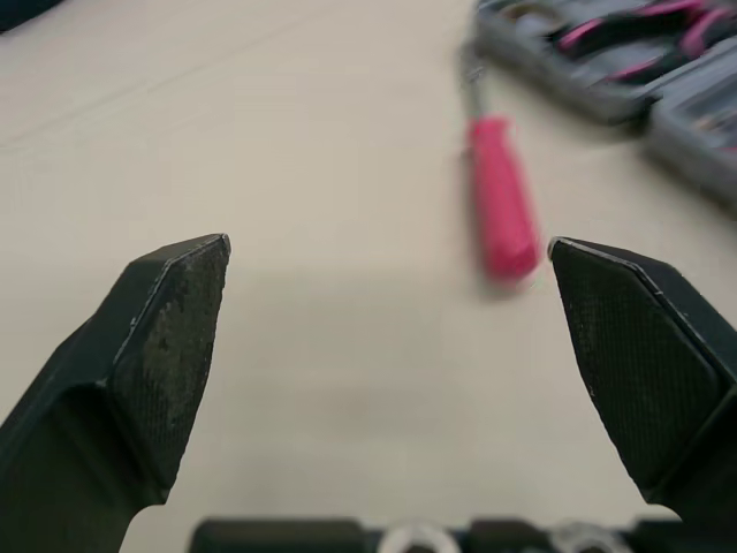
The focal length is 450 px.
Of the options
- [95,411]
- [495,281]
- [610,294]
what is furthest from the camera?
[495,281]

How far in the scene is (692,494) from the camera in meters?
0.060

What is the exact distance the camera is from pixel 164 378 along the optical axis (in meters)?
0.066

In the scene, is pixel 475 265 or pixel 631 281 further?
pixel 475 265

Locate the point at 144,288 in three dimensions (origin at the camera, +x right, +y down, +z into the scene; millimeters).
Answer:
(-32, 2, 65)

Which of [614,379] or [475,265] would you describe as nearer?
[614,379]

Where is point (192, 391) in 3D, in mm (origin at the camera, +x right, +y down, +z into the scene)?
(-30, 20, 76)

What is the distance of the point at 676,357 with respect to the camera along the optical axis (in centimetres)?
6.1

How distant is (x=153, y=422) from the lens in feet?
0.207

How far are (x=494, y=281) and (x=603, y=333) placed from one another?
0.103 metres

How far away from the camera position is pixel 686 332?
0.196 feet

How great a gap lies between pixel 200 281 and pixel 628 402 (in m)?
0.075

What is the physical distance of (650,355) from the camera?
0.215 feet

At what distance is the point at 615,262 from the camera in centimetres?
7.4

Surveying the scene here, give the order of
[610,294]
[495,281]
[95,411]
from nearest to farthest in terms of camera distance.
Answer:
[95,411] < [610,294] < [495,281]

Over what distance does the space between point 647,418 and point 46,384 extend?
8.2 cm

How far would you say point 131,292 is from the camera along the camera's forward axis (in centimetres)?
6.4

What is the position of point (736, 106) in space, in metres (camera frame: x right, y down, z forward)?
(0.181, -0.083, 0.219)

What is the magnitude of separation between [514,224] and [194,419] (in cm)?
14.6

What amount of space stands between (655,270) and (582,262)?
0.056 ft

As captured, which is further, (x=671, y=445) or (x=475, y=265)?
(x=475, y=265)

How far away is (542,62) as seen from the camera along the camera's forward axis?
24.7 cm
